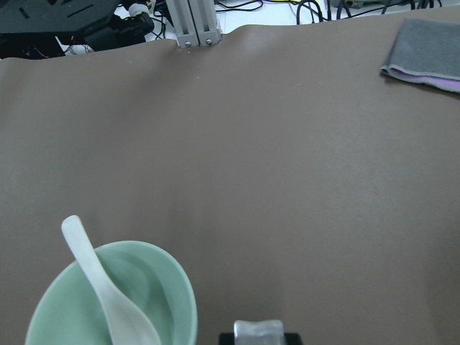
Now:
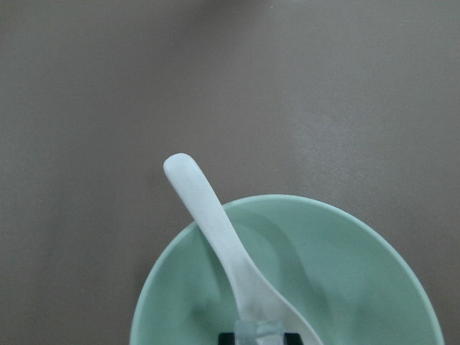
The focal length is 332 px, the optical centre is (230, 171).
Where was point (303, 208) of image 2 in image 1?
[145, 249]
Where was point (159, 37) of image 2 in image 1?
[111, 109]
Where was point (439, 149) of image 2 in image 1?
[288, 196]
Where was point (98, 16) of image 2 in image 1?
[72, 93]
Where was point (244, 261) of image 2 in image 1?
[106, 282]
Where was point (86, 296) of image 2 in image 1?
[32, 303]
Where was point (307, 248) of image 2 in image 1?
[158, 274]
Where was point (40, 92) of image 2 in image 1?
[24, 158]
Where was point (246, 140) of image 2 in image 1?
[153, 192]
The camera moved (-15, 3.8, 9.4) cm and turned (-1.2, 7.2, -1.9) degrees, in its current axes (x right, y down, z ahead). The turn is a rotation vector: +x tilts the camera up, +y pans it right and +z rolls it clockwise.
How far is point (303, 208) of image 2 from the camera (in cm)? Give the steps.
Match in image 1: (145, 249)
Lens distortion: small
With the camera's turn undone = (145, 249) rotated by (1.2, -7.2, 1.9) degrees = (97, 241)
Disparity in x = 97 - 303 = -206 px
Pixels from centre = 97 - 230 = -133 px
Depth = (focal length * move right - pixels from centre * move ahead) / disparity = (332 * (-15) - (-133) * 9.4) / (-206) = (-4980 - (-1250.2)) / (-206) = -3729.8 / (-206) = 18.1 cm
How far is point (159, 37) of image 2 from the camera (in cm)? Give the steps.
Match in image 1: (111, 109)
Lens distortion: small
With the camera's turn undone = (111, 109) rotated by (1.2, -7.2, 1.9) degrees = (63, 93)
Disparity in x = 63 - 159 = -96 px
Pixels from centre = 63 - 230 = -167 px
Depth = (focal length * move right - pixels from centre * move ahead) / disparity = (332 * (-15) - (-167) * 9.4) / (-96) = (-4980 - (-1569.8)) / (-96) = -3410.2 / (-96) = 35.5 cm
